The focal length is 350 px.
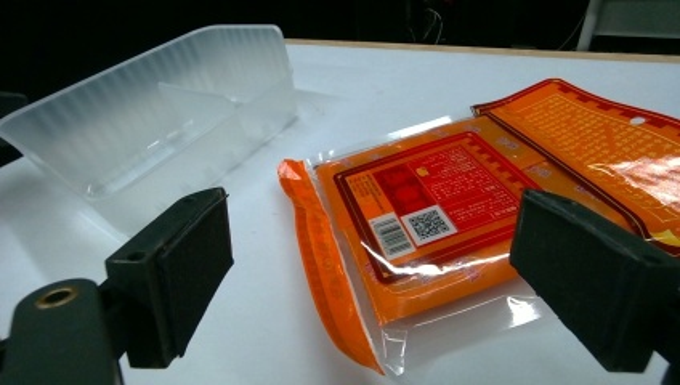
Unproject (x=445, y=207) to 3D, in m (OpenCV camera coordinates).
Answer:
(0.064, 0.009, 0.210)

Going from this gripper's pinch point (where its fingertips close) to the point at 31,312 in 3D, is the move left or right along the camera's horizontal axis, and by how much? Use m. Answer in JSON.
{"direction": "left", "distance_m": 0.057}

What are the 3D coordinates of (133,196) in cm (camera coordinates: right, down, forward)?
(-15.0, 0.3, 25.3)

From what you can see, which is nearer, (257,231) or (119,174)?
(257,231)

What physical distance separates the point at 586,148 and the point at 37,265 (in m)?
0.427

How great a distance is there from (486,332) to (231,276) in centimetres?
15.9

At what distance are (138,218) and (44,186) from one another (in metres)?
0.208

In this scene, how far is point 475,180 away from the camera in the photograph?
223 millimetres

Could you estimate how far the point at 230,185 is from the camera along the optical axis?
0.312 m

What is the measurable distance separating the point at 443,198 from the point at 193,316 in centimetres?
17.2

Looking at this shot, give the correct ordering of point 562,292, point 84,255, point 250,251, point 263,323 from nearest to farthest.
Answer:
point 562,292 → point 263,323 → point 250,251 → point 84,255

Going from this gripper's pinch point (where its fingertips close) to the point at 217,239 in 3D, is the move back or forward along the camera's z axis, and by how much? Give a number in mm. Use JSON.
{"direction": "back", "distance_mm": 26}

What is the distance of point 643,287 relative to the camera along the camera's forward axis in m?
0.061

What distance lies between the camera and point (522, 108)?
0.949 feet

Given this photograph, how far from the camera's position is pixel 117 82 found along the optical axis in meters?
0.345

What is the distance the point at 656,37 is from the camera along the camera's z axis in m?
1.247

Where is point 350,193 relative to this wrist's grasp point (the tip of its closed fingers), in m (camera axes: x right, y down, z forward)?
(-0.001, -0.006, 0.126)

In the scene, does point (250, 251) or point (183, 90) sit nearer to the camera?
point (250, 251)

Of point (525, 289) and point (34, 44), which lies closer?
point (525, 289)

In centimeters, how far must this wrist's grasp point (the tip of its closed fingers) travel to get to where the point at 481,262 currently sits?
9.7

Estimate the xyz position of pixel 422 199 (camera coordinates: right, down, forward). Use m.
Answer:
(0.052, 0.005, 0.218)

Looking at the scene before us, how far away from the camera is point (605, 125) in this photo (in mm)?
245

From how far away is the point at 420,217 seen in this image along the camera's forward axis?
0.683ft

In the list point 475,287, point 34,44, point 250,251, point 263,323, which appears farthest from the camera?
point 34,44

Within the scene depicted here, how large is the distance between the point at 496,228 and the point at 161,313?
174mm

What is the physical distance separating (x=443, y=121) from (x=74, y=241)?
0.344m

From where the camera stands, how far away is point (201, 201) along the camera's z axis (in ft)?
0.280
